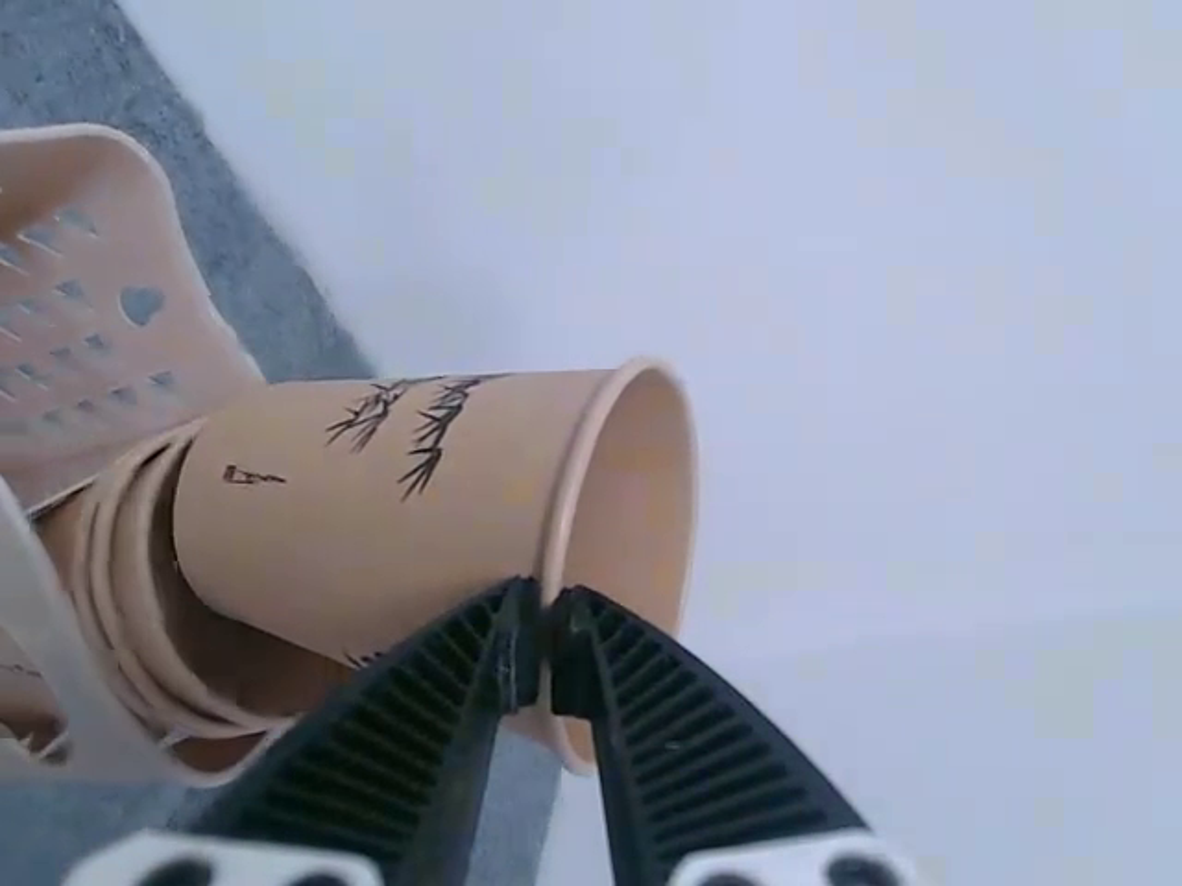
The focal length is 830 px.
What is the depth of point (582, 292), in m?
0.48
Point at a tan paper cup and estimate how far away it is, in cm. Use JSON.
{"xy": [346, 508], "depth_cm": 15.1}
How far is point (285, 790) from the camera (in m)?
0.08
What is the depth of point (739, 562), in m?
0.58
